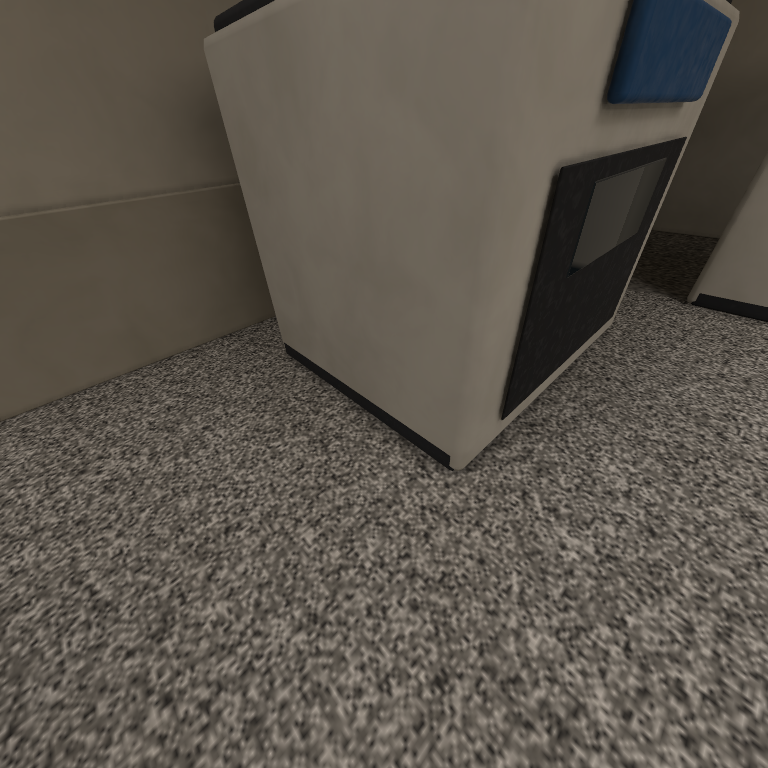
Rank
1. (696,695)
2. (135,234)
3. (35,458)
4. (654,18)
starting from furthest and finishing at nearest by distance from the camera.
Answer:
(135,234) > (35,458) > (696,695) > (654,18)

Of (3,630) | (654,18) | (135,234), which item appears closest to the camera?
(654,18)

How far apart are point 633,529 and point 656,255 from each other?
3333 millimetres

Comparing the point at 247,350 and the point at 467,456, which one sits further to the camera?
the point at 247,350

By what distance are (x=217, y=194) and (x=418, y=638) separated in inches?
94.62

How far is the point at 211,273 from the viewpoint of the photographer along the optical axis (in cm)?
215.1

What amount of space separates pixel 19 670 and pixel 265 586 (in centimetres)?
66.6

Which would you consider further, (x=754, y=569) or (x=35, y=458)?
(x=35, y=458)

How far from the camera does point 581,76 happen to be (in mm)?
743

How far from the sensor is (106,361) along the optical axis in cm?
196.1

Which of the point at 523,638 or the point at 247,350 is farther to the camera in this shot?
the point at 247,350

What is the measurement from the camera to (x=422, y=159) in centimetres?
81.9

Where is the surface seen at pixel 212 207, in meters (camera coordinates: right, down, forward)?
(-1.037, -1.067, 2.001)

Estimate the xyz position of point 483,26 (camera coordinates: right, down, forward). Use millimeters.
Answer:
(183, -657, 608)

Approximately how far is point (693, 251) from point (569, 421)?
3.217 m

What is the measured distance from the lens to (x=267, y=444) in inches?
60.69

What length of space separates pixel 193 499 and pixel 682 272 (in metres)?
4.017

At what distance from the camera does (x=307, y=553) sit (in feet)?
3.729

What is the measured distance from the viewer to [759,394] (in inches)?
65.01

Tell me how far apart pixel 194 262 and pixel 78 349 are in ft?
2.623

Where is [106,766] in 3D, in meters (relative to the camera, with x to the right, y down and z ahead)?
(-0.647, 0.891, 0.771)

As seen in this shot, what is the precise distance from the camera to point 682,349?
198.9cm

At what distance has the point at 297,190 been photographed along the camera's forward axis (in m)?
1.254
